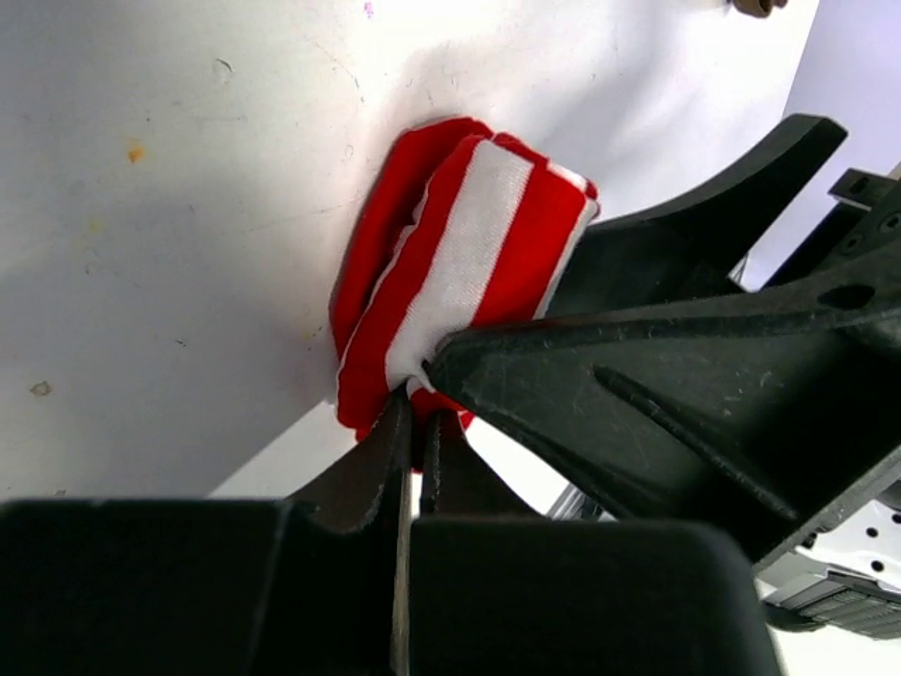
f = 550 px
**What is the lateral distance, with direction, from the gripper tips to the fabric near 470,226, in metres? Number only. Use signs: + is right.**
+0.011

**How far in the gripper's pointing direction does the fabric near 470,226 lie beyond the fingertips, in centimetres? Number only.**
2.1

